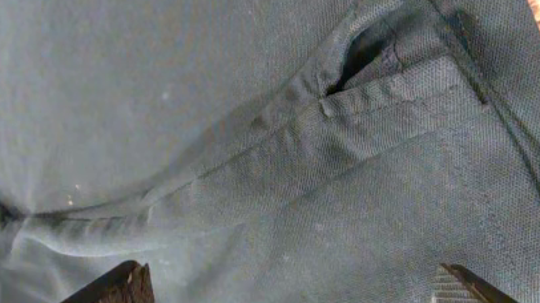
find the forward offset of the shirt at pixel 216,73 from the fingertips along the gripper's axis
about 12.0 centimeters
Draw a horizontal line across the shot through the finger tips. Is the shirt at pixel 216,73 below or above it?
above
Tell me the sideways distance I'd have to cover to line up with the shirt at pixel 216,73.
left by 3.6 centimeters
